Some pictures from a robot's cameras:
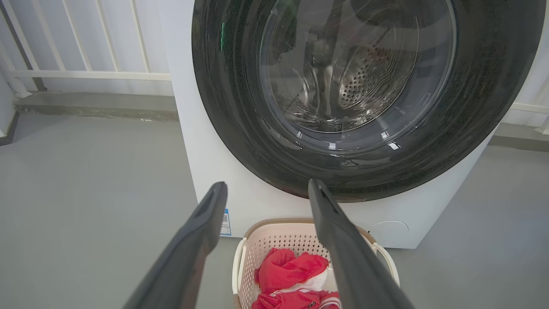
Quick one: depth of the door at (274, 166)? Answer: ~38.2 cm
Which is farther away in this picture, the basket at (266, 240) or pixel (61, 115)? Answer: Pixel (61, 115)
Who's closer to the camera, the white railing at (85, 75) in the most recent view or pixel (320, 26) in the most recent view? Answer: Pixel (320, 26) in the most recent view
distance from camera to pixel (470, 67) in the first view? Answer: ~27.7 cm
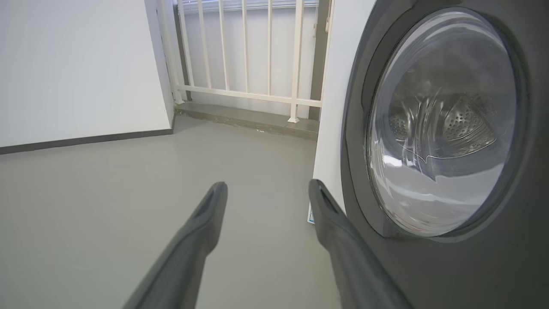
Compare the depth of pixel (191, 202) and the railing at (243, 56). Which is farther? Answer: The railing at (243, 56)
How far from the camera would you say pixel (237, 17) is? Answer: ~127.0 cm
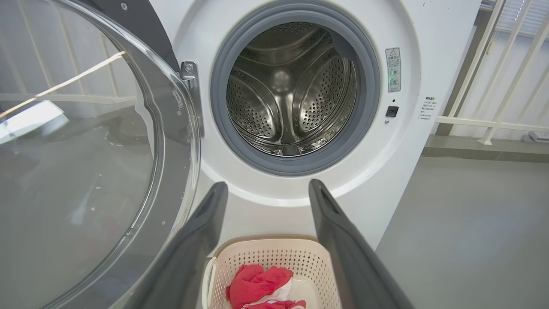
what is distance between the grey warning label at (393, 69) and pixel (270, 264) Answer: ~52.1 cm
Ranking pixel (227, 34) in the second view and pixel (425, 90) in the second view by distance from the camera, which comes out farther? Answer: Pixel (227, 34) in the second view
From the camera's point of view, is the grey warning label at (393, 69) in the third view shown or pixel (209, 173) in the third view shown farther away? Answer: Pixel (209, 173) in the third view shown
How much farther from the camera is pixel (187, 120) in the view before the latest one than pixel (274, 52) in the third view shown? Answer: 107.1 cm
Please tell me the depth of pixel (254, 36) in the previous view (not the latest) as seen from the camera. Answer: ~128.3 cm
